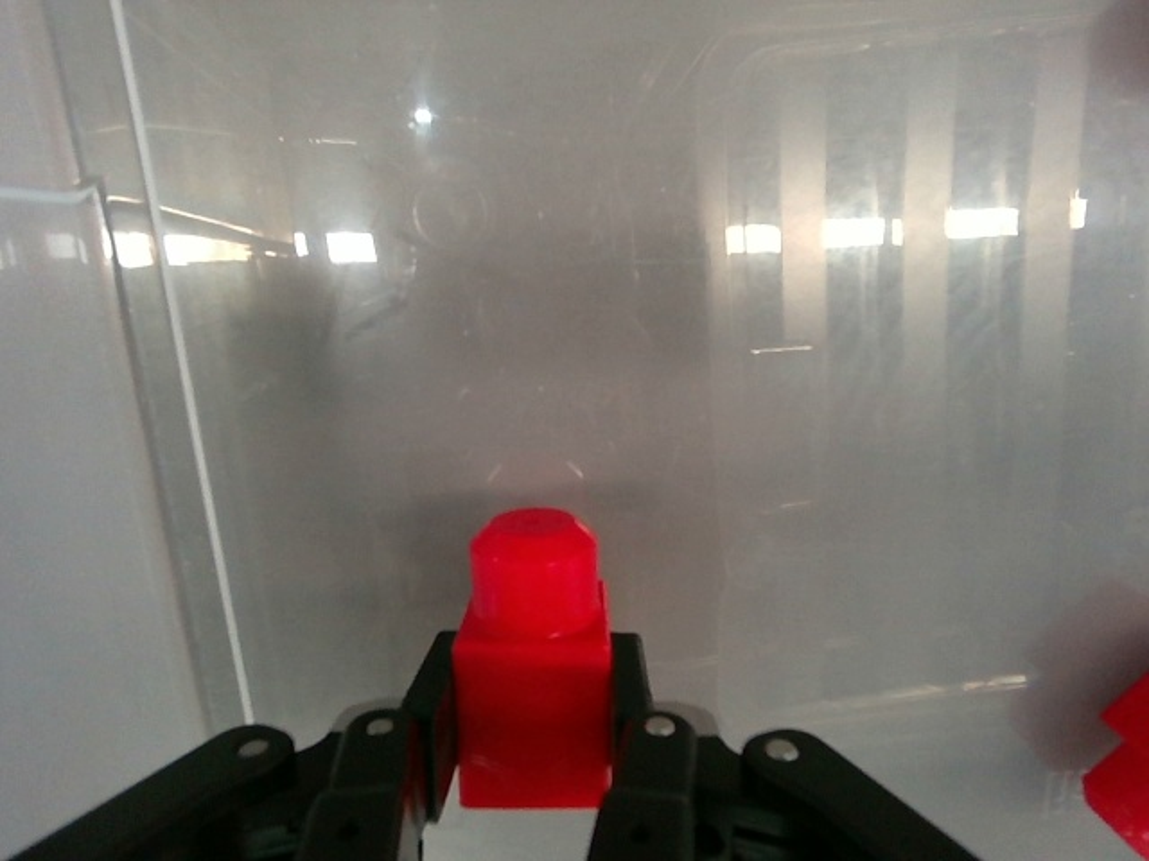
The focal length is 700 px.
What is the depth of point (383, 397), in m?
0.16
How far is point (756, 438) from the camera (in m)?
0.17
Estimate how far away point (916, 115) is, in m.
0.15
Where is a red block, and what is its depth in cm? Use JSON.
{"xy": [532, 653], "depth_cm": 13.3}
